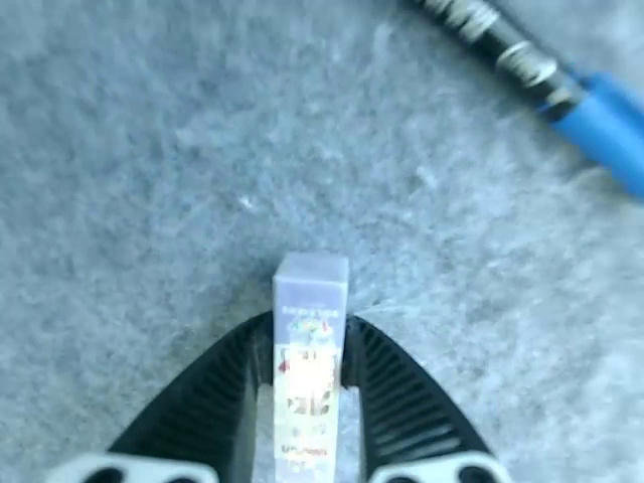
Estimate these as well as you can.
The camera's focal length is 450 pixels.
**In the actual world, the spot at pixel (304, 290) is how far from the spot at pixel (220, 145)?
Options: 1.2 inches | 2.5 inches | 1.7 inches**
1.7 inches

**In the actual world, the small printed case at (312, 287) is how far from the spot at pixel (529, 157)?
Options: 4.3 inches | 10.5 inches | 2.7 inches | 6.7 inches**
2.7 inches

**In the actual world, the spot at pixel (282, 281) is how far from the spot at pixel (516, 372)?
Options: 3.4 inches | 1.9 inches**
3.4 inches

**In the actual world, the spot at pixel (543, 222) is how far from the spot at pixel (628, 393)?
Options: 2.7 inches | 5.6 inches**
2.7 inches

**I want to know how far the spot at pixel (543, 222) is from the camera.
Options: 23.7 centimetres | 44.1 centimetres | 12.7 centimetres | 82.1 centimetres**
12.7 centimetres

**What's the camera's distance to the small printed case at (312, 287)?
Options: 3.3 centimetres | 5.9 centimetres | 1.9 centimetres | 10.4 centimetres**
10.4 centimetres

